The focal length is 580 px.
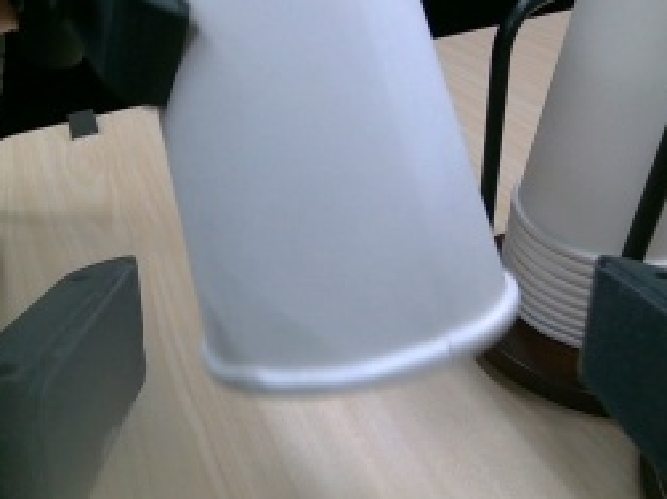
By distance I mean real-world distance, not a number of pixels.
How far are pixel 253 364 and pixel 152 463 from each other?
0.118 m

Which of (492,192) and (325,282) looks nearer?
(325,282)

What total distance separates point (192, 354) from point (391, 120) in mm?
172

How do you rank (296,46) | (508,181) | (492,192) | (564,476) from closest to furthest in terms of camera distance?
1. (296,46)
2. (564,476)
3. (492,192)
4. (508,181)

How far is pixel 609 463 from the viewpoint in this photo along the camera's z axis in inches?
7.77

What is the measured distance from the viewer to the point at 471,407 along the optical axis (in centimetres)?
21.8

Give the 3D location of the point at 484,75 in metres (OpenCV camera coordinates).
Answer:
(0.123, -0.142, 0.476)

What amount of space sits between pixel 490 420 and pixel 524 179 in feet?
0.298

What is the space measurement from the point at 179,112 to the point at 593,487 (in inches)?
6.91

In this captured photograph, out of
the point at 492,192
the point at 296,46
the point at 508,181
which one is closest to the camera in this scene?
the point at 296,46

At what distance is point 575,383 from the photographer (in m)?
0.211

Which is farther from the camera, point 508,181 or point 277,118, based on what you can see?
point 508,181

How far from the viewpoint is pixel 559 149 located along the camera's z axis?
0.196m

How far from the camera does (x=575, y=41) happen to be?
183 mm

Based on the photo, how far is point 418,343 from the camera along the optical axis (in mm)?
107

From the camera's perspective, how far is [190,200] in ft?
0.366

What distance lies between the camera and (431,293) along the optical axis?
108mm

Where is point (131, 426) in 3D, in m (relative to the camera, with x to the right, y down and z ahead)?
(-0.077, 0.068, 0.217)

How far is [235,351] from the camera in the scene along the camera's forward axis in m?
0.114

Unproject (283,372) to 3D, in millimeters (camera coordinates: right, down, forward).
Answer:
(-10, 23, 109)

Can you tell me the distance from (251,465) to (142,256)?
14.3 centimetres

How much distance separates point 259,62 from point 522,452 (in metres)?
0.165

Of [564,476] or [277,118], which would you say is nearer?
[277,118]
